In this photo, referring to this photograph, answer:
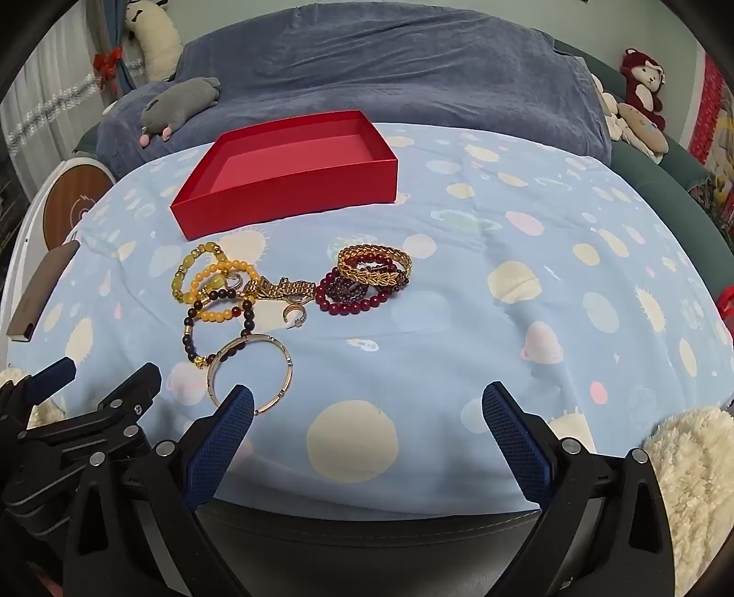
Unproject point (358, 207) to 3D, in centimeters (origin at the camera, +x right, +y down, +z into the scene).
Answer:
(-1.0, -10.5, 28.2)

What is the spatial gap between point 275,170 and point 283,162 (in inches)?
0.99

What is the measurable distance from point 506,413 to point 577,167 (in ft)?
1.930

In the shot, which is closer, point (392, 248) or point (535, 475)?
point (535, 475)

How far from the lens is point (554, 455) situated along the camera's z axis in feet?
0.201

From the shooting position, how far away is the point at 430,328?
0.636 ft

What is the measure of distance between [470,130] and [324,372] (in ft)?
1.787

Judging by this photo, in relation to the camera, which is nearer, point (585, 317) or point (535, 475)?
point (535, 475)

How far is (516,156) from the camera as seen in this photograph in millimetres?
394

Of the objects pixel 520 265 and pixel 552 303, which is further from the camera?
pixel 520 265

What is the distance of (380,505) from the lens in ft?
0.409

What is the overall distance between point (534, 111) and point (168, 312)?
1292 millimetres

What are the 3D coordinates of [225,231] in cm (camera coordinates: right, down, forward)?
(-15.4, -8.4, 27.2)

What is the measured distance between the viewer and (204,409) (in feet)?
0.522

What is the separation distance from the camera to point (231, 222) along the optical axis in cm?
26.6

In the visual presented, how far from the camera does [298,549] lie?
0.108 meters

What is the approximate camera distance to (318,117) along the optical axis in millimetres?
379
